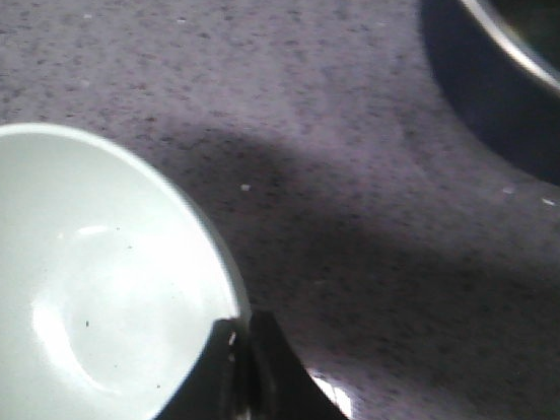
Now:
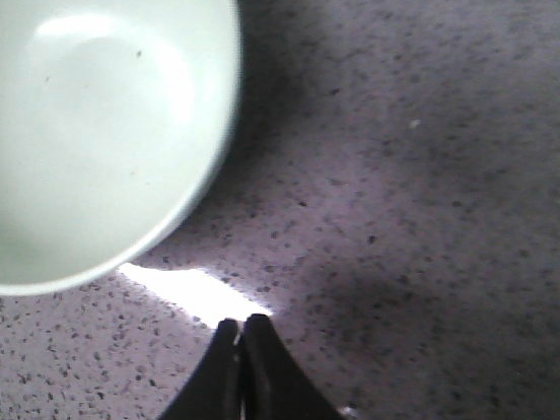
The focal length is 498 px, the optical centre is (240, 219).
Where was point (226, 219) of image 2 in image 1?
hidden
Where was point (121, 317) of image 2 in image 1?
hidden
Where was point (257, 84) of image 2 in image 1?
hidden
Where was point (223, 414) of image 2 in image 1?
on the gripper
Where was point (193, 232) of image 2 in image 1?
hidden
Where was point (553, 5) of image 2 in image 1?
[317, 92]
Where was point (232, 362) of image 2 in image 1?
on the gripper
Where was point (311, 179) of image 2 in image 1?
hidden
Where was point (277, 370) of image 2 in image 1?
on the gripper
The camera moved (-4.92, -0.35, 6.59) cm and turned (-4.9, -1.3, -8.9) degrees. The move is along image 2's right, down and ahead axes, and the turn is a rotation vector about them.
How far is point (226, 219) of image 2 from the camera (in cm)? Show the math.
Same point in image 1: hidden, so can't triangulate
Depth ≈ 18.3 cm
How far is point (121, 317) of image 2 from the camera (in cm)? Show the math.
Same point in image 1: hidden, so can't triangulate
Depth ≈ 19.1 cm
